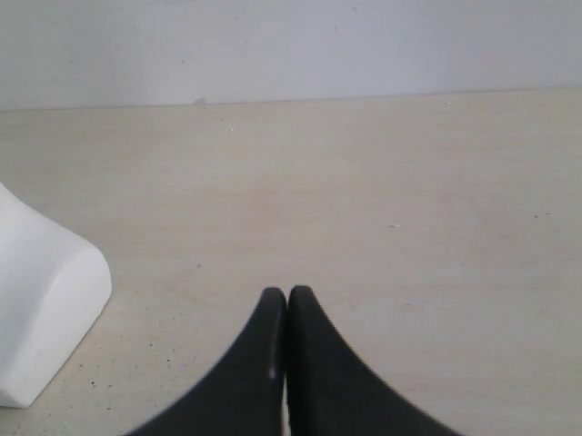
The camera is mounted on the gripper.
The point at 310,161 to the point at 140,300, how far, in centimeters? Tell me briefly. approx 25.7 cm
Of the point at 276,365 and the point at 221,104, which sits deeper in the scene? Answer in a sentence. It's the point at 221,104.
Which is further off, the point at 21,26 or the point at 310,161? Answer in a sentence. My answer is the point at 21,26.
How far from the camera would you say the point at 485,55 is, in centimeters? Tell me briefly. Estimated at 62.1 cm.
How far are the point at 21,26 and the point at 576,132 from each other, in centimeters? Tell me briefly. 76.5 cm or so.
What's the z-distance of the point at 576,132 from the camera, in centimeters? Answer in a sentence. It's 54.4 cm away.
